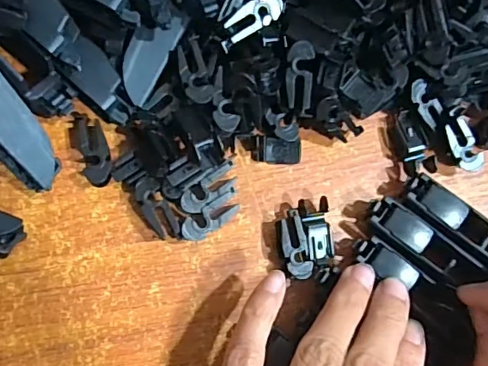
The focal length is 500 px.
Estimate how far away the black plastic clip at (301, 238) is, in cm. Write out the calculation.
Endpoints: (305, 200), (305, 281)
True size ≈ 3.5 cm
Apparent size = 281 − 200 = 81 px
Depth = focal length × true size ÷ apparent size = 500 × 3.5 ÷ 81 = 21.6 cm
